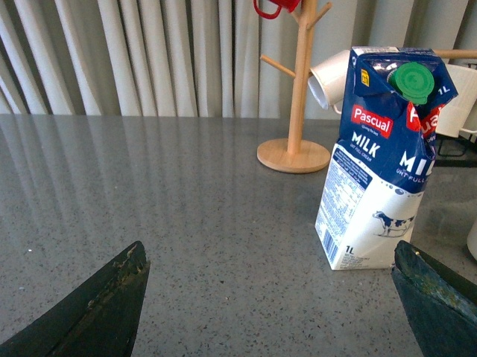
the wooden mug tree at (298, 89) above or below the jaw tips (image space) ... Above.
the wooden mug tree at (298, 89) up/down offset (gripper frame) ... Down 3.5 centimeters.
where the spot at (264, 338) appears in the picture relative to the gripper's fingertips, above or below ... Below.
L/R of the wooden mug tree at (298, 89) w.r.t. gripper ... Right.
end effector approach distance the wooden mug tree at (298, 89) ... 39.6 centimeters.
